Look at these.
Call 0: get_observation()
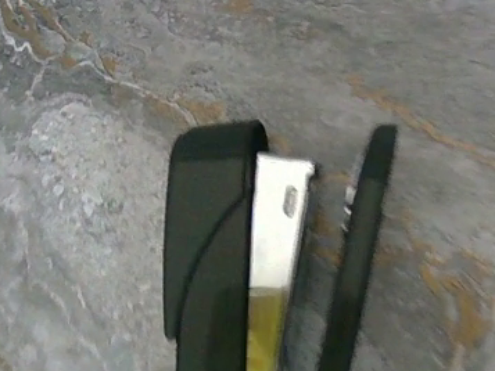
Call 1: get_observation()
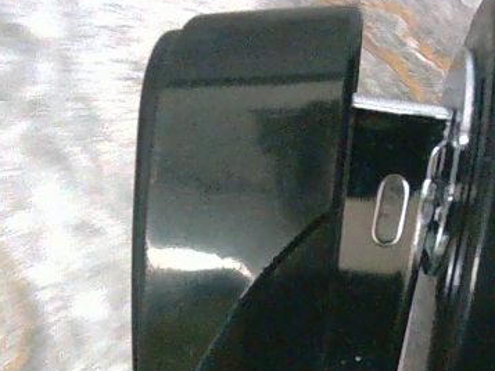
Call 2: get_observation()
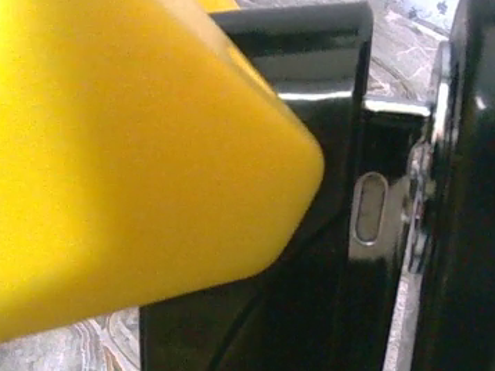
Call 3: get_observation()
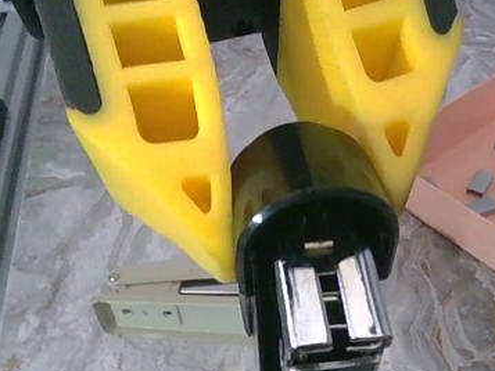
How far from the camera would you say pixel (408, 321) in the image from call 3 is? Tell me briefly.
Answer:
Roughly 12.5 inches from the viewpoint.
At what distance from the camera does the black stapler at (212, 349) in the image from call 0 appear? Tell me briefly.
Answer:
I'd estimate 5.8 inches.
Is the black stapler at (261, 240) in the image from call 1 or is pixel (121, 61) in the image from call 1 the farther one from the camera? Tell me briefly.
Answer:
Pixel (121, 61) in the image from call 1 is the farther one.
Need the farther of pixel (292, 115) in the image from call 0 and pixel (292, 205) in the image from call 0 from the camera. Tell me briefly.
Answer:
Pixel (292, 115) in the image from call 0 is further.
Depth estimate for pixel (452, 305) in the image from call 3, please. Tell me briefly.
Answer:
The depth is 12.7 inches.
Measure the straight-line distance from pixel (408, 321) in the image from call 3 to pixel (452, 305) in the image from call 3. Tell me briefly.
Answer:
Just about 1.2 inches.
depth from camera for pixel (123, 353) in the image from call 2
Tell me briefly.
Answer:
10.8 inches, roughly.
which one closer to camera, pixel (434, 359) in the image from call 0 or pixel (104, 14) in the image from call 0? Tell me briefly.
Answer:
Pixel (434, 359) in the image from call 0 is in front.
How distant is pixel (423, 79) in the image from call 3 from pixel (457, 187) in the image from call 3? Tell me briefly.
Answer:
About 12.9 inches, straight-line.
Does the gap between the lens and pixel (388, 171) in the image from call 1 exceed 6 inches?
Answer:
no
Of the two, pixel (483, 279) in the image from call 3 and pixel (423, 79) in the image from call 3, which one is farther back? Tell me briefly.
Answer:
The farther one is pixel (483, 279) in the image from call 3.
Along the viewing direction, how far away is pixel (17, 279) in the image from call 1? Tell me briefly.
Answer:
Approximately 5.6 inches.
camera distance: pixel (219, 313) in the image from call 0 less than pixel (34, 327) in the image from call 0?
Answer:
yes
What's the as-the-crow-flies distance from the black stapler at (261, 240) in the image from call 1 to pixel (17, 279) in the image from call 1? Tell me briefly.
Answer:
roughly 4.1 inches
